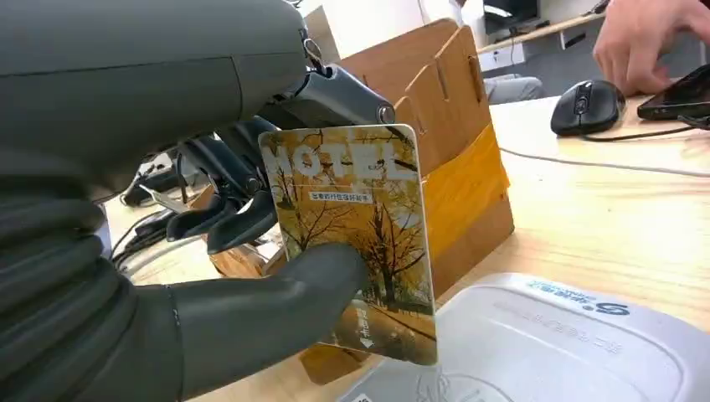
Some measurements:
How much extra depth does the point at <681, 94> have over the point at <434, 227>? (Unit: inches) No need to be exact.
5 inches

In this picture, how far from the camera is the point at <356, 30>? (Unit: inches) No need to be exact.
22 inches

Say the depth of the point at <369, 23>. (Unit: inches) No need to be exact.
22 inches

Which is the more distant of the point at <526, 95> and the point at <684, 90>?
The point at <526, 95>

